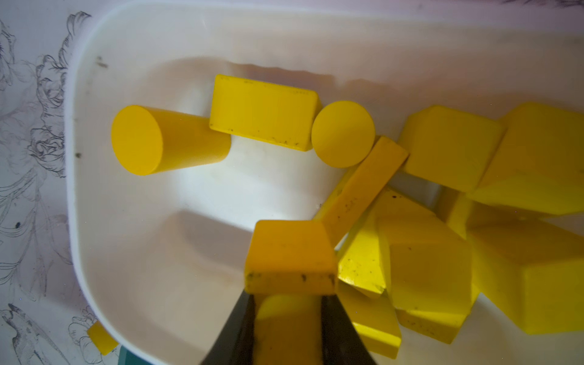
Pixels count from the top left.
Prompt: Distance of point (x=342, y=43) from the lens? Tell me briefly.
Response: The camera is 78 millimetres from point (x=342, y=43).

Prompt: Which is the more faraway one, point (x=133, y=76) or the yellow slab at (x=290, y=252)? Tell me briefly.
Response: Looks like point (x=133, y=76).

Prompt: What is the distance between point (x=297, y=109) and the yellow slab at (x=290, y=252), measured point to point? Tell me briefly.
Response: My estimate is 64 millimetres.

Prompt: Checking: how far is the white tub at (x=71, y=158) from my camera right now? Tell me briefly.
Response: 100 millimetres.

